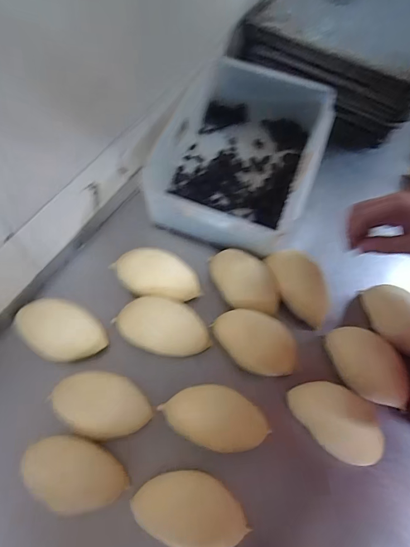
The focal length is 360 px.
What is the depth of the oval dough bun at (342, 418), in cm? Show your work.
Opposite edges: (287, 392), (382, 456)
Actual size ≈ 14.9 cm
Apparent size = √((382 − 287)² + (456 − 392)²) = 115 px
Distance = focal length × actual size ÷ apparent size = 360 × 14.9 ÷ 115 = 46.6 cm
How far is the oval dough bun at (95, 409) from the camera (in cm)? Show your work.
Opposite edges: (51, 405), (150, 405)
Actual size ≈ 12.9 cm
Apparent size = 150 − 51 = 99 px
Distance = focal length × actual size ÷ apparent size = 360 × 12.9 ÷ 99 = 46.9 cm
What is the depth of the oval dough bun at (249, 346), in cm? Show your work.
Opposite edges: (212, 325), (297, 359)
Actual size ≈ 13.2 cm
Apparent size = √((297 − 212)² + (359 − 325)²) = 92 px
Distance = focal length × actual size ÷ apparent size = 360 × 13.2 ÷ 92 = 51.7 cm
